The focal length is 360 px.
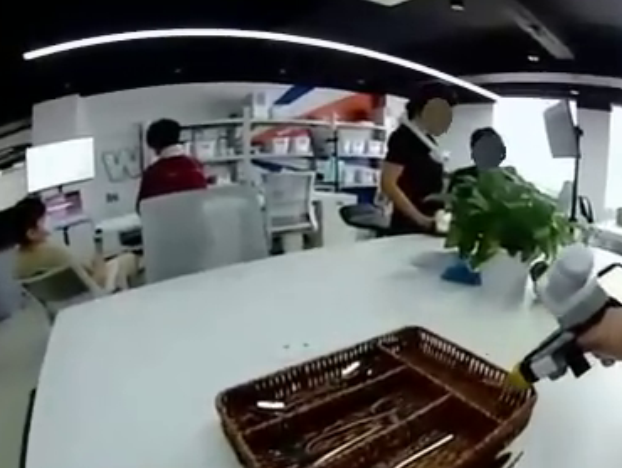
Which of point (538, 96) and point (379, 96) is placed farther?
point (379, 96)

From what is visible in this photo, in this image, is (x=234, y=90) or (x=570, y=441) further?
(x=234, y=90)

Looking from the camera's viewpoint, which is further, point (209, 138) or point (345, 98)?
point (345, 98)

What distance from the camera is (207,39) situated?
425.4cm

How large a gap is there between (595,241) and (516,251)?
8.784ft

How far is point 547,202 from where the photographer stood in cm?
68.9

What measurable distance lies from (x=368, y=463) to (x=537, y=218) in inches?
25.97

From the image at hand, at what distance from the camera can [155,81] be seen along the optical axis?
4.904 metres

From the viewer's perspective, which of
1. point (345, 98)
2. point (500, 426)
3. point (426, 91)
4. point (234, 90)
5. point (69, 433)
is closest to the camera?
point (500, 426)

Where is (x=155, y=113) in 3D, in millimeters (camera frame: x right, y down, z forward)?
(-2477, -2049, 5108)

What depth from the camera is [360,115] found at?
248.38 inches

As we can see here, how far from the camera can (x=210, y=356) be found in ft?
1.910

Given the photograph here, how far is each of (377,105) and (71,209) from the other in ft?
17.840

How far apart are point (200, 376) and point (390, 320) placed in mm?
396

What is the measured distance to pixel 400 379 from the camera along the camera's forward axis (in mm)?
444

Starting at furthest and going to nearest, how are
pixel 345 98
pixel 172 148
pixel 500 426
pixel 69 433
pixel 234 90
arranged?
pixel 345 98 > pixel 234 90 > pixel 172 148 > pixel 69 433 > pixel 500 426

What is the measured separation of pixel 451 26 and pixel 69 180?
4372mm

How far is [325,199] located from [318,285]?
2.534m

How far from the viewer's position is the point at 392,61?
4.403 meters

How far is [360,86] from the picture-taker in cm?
600.5

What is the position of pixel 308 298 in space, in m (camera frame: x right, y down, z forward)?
(-0.006, 0.154, 0.831)

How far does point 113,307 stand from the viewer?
33.10 inches

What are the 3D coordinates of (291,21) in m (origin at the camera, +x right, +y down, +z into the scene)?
(-0.295, -2.683, 3.829)
